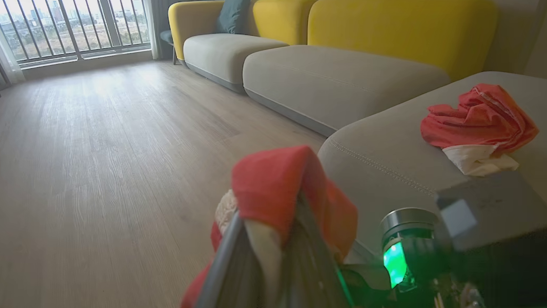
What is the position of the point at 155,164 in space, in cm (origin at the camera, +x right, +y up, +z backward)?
(-54.7, -4.9, -120.8)

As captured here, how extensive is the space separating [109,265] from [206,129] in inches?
34.25

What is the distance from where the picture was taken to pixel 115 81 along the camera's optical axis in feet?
7.991

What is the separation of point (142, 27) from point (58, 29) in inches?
34.98

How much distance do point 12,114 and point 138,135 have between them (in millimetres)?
1182

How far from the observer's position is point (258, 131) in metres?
1.446

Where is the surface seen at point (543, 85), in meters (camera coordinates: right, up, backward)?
(0.971, 0.241, -0.841)

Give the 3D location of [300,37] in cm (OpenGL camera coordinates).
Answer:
(20.5, 91.1, -194.0)

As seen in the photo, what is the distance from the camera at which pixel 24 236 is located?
0.876m

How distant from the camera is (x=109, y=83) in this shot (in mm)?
2381

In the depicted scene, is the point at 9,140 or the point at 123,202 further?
the point at 9,140

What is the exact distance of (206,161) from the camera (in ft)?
3.975

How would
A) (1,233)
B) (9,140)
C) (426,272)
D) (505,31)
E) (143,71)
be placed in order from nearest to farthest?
(426,272) → (1,233) → (505,31) → (9,140) → (143,71)

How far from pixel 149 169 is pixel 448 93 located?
1237 mm

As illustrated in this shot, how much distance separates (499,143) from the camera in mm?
440

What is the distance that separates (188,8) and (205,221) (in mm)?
2361

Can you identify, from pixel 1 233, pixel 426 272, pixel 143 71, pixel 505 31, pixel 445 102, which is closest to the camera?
pixel 426 272

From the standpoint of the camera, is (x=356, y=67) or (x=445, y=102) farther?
(x=356, y=67)

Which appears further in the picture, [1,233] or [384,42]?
[384,42]

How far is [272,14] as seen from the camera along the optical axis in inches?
82.44

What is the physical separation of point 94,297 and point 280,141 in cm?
93.0

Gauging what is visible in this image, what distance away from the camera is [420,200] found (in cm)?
49.2

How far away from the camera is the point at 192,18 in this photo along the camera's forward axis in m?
2.501
